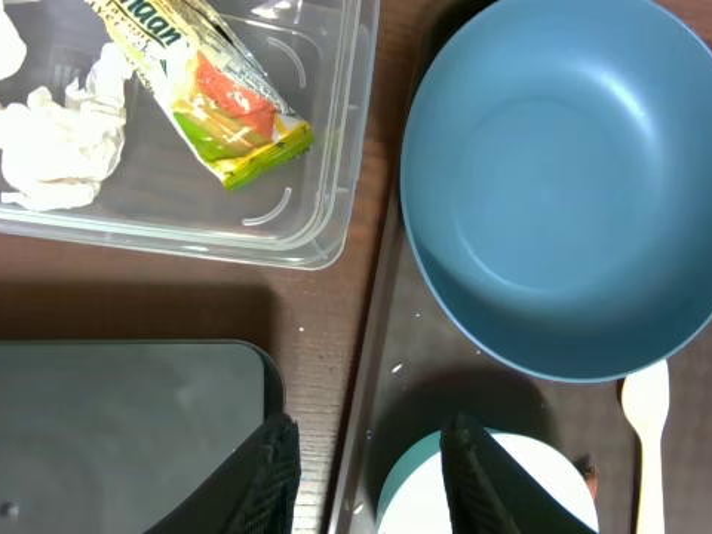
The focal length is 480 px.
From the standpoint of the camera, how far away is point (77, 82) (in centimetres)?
24.5

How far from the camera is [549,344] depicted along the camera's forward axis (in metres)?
0.267

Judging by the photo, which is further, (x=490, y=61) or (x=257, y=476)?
(x=490, y=61)

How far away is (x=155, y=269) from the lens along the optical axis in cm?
25.5

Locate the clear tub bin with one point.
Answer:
(319, 223)

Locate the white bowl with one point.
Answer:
(564, 484)

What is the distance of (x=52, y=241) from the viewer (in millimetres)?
247

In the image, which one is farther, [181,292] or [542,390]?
[542,390]

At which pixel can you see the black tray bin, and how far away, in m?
[68,432], 0.249 m

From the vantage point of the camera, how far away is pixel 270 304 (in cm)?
26.6

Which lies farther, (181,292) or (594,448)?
(594,448)

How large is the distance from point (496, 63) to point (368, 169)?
0.303ft

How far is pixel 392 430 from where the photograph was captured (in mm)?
277

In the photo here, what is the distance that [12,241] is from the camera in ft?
0.799

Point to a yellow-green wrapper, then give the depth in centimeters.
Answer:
(223,104), 23.9 centimeters

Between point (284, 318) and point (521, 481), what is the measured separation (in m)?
0.212

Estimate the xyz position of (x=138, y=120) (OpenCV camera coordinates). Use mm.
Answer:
(-113, -76, 252)

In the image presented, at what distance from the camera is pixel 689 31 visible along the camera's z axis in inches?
9.80

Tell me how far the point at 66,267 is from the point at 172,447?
0.357 ft

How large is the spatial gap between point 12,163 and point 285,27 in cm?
15.0

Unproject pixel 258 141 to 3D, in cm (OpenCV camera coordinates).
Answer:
(-4.9, -6.3, 24.4)
